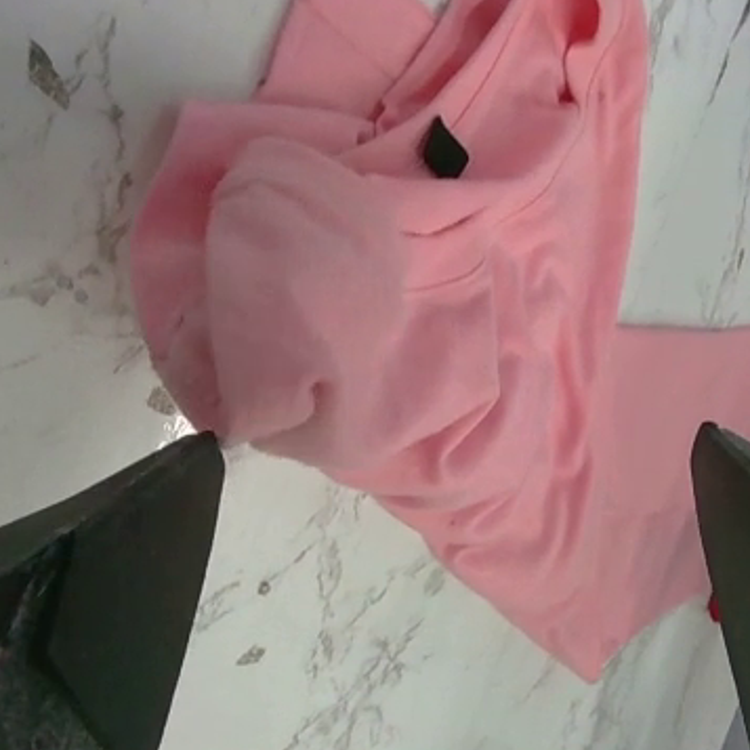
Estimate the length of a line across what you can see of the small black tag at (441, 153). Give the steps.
Physical size ≈ 1.8 cm
Edge pixels: (426, 133), (459, 177)
Size in pixels = √((459 − 426)² + (177 − 133)²) = 55 px
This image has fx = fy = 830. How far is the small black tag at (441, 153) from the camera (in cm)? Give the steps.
Depth = focal length × physical size / size in pixels = 830 × 1.8 / 55 = 27.2 cm
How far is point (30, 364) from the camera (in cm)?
19.4
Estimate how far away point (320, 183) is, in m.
0.187
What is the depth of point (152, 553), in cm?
11.5
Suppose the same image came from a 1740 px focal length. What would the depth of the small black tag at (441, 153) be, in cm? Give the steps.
Depth = focal length × physical size / size in pixels = 1740 × 1.8 / 55 = 56.9 cm
